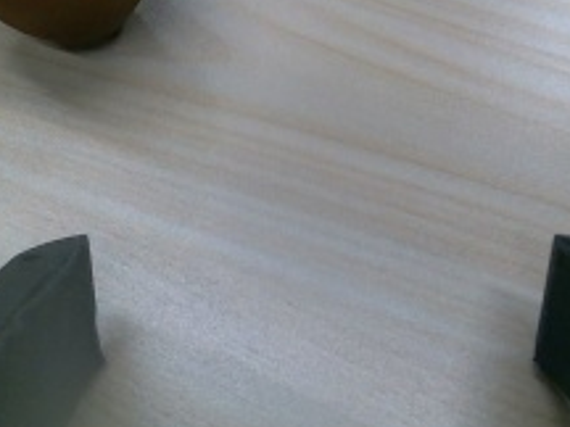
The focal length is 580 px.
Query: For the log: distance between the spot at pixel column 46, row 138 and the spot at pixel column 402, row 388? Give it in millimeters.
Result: 91 mm
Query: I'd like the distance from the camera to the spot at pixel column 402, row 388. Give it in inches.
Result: 3.9 in
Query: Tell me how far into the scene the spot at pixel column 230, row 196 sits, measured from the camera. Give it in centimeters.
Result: 11.9 cm
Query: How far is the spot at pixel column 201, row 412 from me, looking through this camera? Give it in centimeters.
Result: 9.7 cm
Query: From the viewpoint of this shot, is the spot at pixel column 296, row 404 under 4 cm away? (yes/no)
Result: no
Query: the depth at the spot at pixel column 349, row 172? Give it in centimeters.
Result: 12.3 cm
